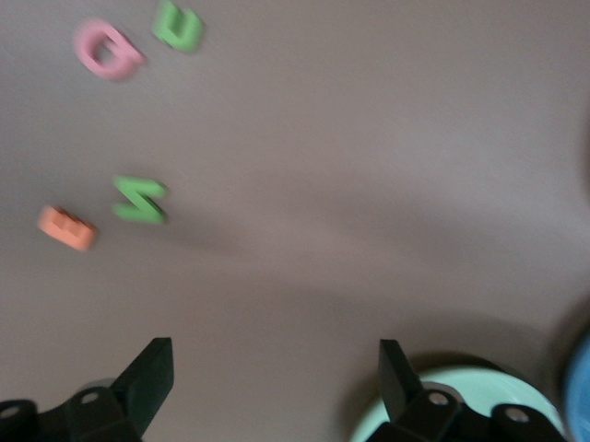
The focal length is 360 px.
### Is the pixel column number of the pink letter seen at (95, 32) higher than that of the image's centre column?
No

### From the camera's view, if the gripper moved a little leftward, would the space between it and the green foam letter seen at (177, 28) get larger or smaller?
Smaller

